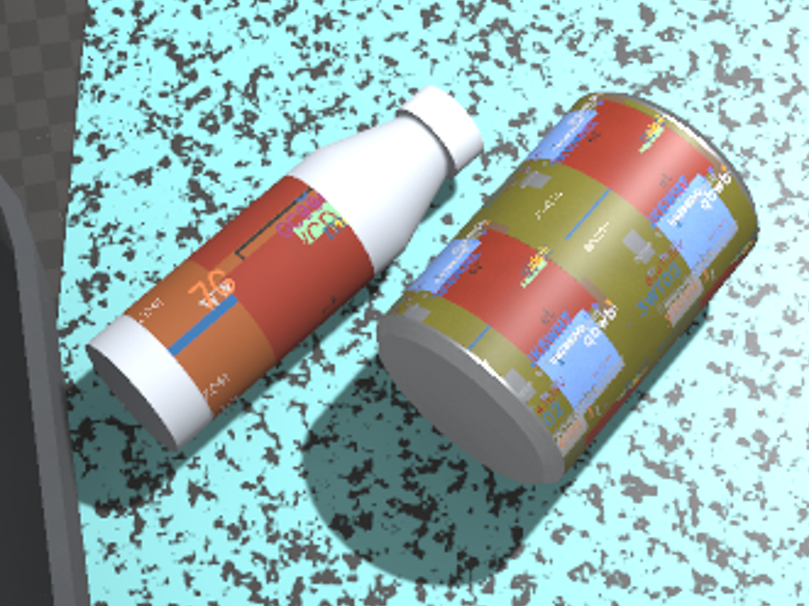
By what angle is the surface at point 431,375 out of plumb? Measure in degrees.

About 0°

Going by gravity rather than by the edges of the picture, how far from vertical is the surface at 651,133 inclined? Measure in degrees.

About 83°

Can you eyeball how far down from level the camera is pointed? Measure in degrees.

About 68°

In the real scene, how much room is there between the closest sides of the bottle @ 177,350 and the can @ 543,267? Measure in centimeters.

About 1.6 centimetres

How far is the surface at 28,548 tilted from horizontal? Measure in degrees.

About 0°

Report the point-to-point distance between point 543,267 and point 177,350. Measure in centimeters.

About 11.7 centimetres

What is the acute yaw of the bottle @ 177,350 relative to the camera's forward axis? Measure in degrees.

About 43°

